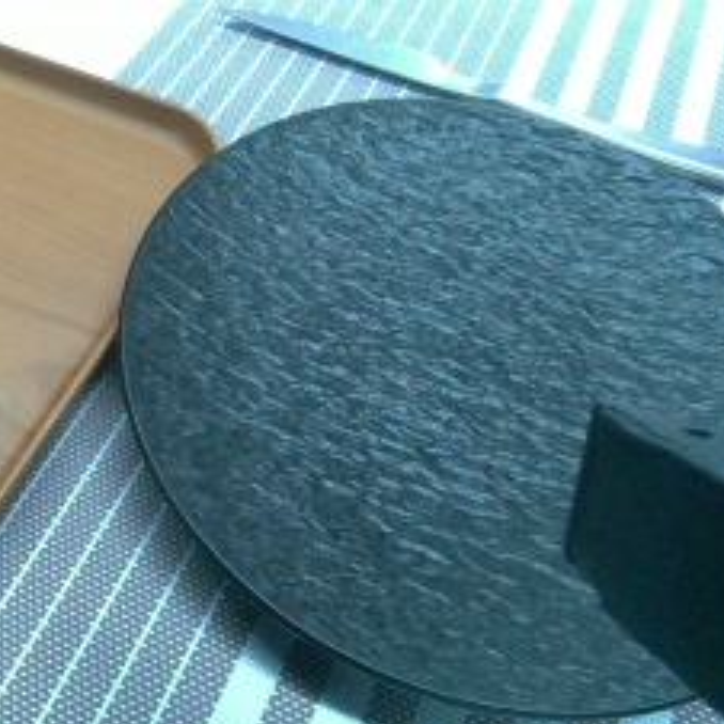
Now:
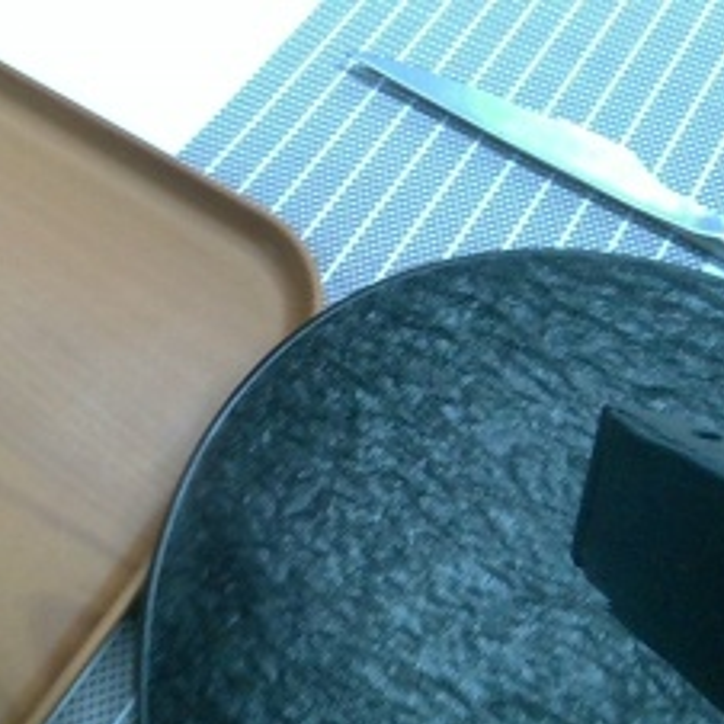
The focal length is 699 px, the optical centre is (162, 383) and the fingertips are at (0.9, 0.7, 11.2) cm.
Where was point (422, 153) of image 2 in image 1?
[285, 71]
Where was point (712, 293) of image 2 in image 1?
[486, 116]
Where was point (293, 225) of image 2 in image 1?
[197, 117]
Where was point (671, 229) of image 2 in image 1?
[461, 97]
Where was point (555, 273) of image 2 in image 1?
[377, 115]
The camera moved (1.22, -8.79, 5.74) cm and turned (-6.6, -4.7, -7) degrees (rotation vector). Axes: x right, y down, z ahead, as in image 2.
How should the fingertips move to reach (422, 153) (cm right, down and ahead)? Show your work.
Same point in image 1: (285, 71)
Lens distortion: small
Without the rotation = (285, 71) rotated by (6.6, 4.7, 7) degrees = (400, -16)
Shift in y = -16 - 153 = -169 px
Pixels from centre = -16 - 383 = -399 px
Depth = (focal length * move down - pixels from centre * move ahead) / shift = (699 * (-8.79) - (-399) * 5.74) / (-169) = (-6144.21 - (-2290.26)) / (-169) = -3853.95 / (-169) = 22.8 cm
Right of the camera = (x - centre x) * depth / focal length = (422 - 162) * 22.8 / 699 = 8.5 cm
Down from the camera = (y - centre y) * depth / focal length = (153 - 383) * 22.8 / 699 = -7.5 cm
From the fingertips = (right, down, depth) - fingertips = (8.5, -7.5, 22.8) - (0.9, 0.7, 11.2) = (7.6, -8.2, 11.6) cm
Between the fingers? no
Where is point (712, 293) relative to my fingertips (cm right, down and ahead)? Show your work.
Same point in image 1: (486, 116)
Lens distortion: small
Without the rotation = (486, 116) rotated by (6.6, 4.7, 7) degrees = (617, 54)
Shift in y = 54 - 293 = -239 px
Pixels from centre = 54 - 383 = -329 px
Depth = (focal length * move down - pixels from centre * move ahead) / shift = (699 * (-8.79) - (-329) * 5.74) / (-239) = (-6144.21 - (-1888.46)) / (-239) = -4255.75 / (-239) = 17.8 cm
Right of the camera: about 14.2 cm
Down from the camera: about -2.3 cm
From the fingertips = (right, down, depth) - fingertips = (14.2, -2.3, 17.8) - (0.9, 0.7, 11.2) = (13.3, -3.0, 6.6) cm
Between the fingers? no
